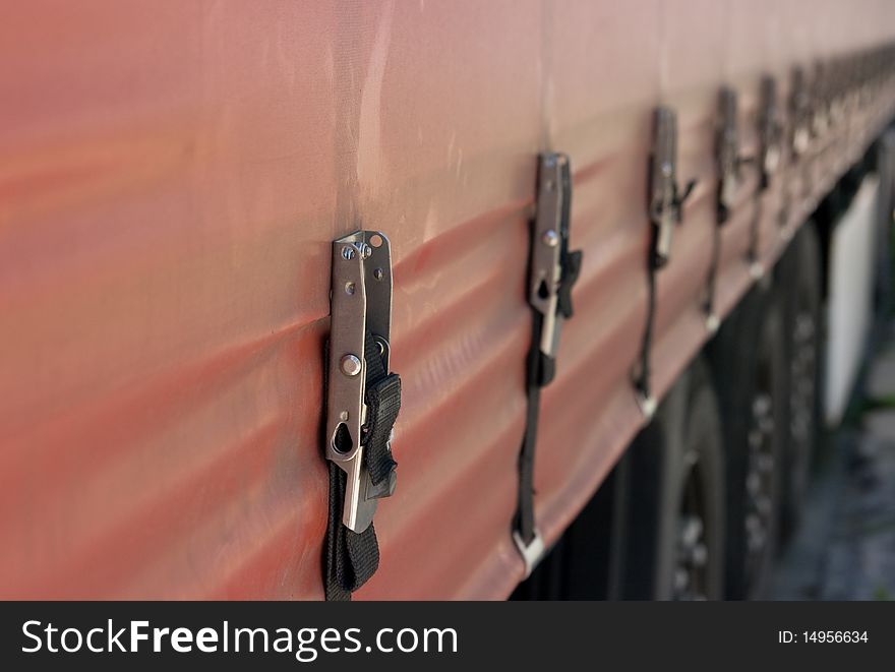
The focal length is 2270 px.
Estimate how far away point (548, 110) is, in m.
2.260
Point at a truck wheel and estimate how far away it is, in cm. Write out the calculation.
Pixel: (752, 437)
Edges: (749, 596), (758, 288)
Span in pixels = √((758 − 749)² + (596 − 288)²) = 308 px
Actual span ≈ 61.8 cm
Distance = focal length × actual span / span in pixels = 2270 × 61.8 / 308 = 455.5 cm
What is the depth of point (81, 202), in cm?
149.8
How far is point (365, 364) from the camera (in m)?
1.783
